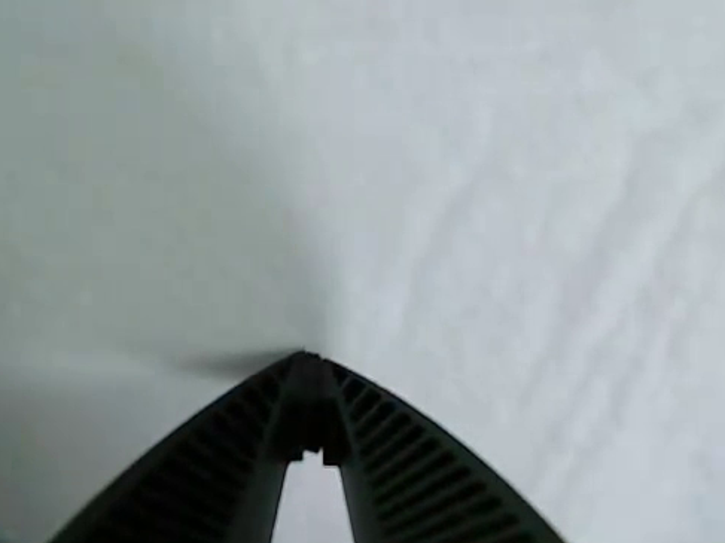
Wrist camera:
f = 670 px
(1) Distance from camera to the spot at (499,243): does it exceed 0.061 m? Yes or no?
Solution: Yes
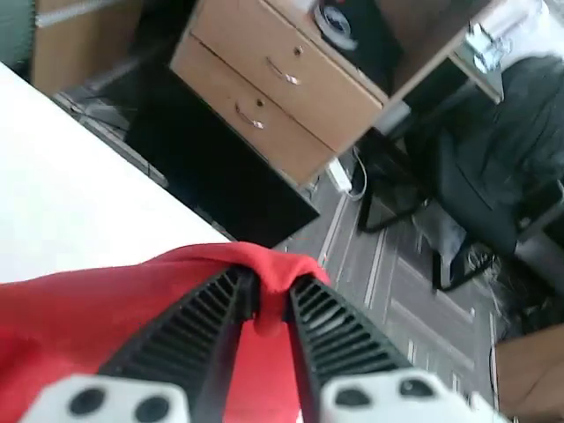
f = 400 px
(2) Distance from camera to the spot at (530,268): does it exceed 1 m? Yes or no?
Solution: Yes
